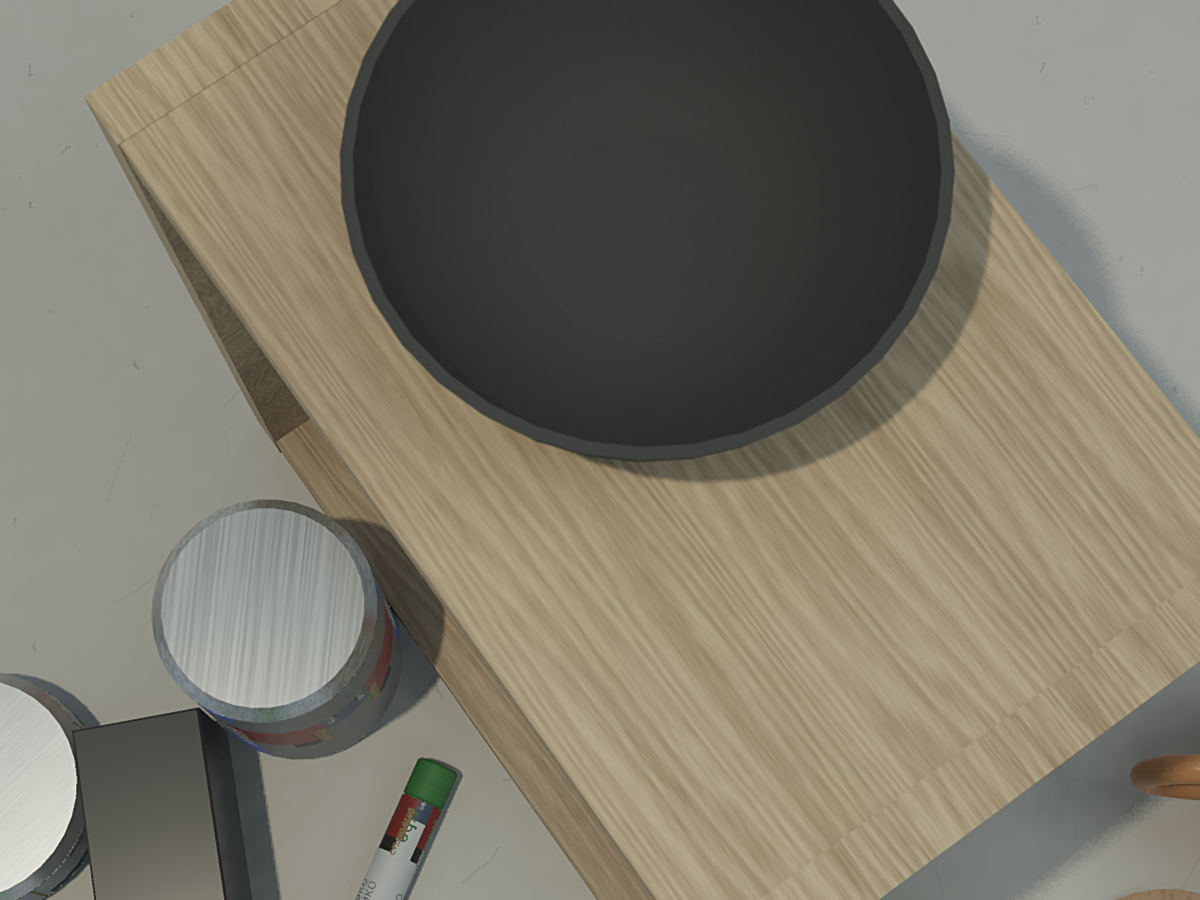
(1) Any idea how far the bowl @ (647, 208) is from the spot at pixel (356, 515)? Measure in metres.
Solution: 0.318 metres.
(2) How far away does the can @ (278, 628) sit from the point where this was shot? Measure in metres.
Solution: 0.765 metres.
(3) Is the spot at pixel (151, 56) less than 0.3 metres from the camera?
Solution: No.
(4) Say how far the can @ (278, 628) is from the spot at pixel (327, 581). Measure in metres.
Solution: 0.022 metres.
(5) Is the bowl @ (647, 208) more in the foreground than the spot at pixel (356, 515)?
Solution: Yes.
